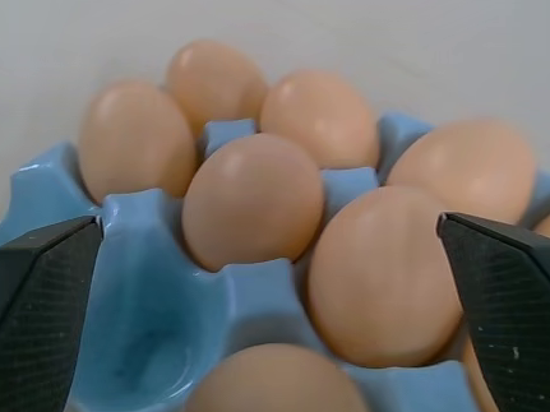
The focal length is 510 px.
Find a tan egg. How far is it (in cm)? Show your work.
Position in the image: (476, 163)
Edge pixels: (409, 148), (534, 179)
Size in the image = √((534 - 409)² + (179 - 148)²) = 129 px
True size ≈ 4.2 cm
Distance = focal length × true size / size in the image = 510 × 4.2 / 129 = 16.6 cm
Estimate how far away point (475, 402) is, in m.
0.12
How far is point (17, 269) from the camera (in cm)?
7.0
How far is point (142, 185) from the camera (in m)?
0.18
